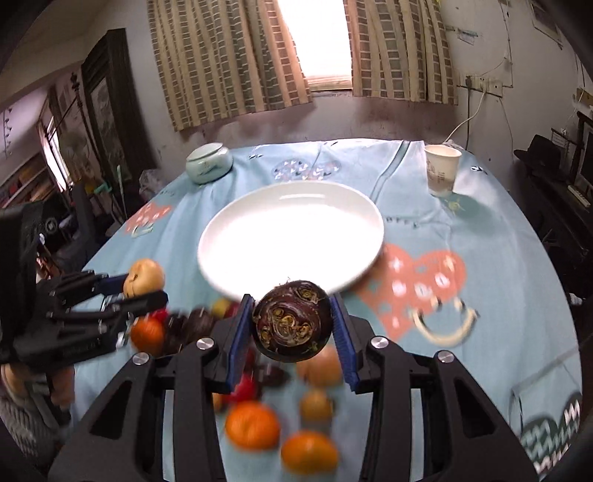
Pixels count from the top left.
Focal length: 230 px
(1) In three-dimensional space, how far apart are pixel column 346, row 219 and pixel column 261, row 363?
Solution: Approx. 235 mm
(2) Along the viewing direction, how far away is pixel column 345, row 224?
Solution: Approx. 329 mm
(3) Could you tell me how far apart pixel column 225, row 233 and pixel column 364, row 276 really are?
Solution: Approx. 220 mm
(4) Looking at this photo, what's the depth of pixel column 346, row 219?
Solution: Approx. 334 mm
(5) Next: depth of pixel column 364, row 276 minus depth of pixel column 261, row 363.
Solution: Approx. 75 mm
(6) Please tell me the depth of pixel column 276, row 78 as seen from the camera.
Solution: Approx. 826 mm
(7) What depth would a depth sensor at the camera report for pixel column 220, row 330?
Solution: Approx. 91 mm
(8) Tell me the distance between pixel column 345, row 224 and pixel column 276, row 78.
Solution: Approx. 877 mm
